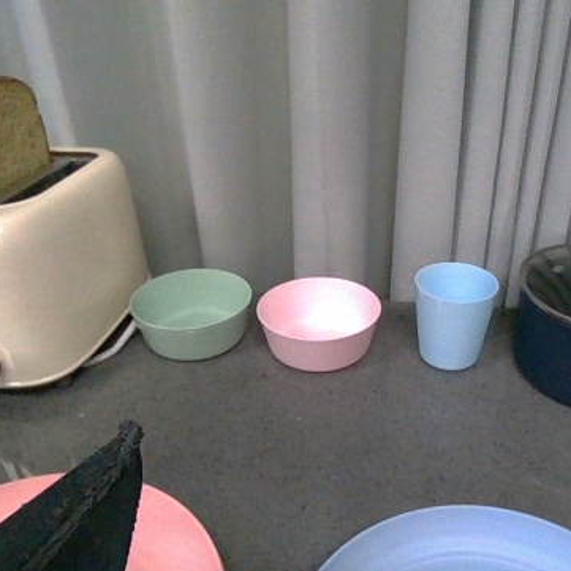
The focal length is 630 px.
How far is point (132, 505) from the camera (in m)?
0.095
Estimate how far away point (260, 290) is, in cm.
71.5
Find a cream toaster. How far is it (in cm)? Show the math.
Pixel: (40, 268)
Endpoints: (6, 200), (69, 374)
Apparent span = sqrt((69 - 6)**2 + (374 - 200)**2) = 185 px
Physical span ~ 15.3 cm
Depth = focal length * physical span / apparent span = 630 * 15.3 / 185 = 52.1 cm
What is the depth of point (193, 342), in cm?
57.5
